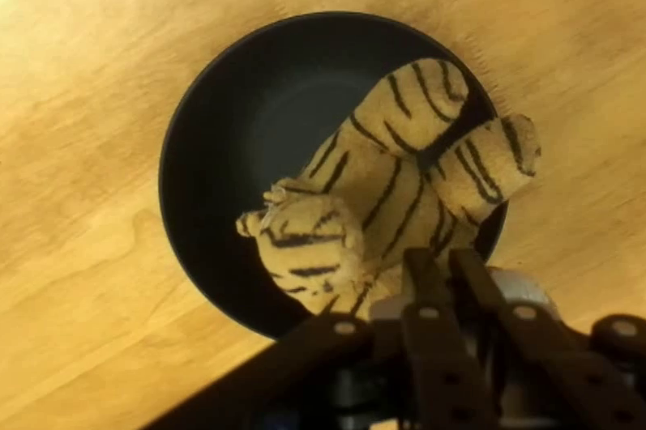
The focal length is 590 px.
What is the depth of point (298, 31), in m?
0.275
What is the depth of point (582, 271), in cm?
37.9
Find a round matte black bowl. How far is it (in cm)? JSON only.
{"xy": [280, 87], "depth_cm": 32.7}
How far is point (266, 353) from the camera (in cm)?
11.2
